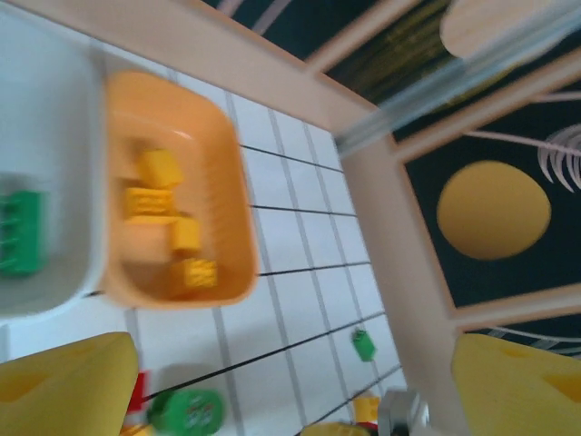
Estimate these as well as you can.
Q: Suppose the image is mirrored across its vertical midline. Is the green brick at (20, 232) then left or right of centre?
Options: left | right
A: right
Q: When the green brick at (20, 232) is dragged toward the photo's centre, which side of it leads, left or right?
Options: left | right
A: right
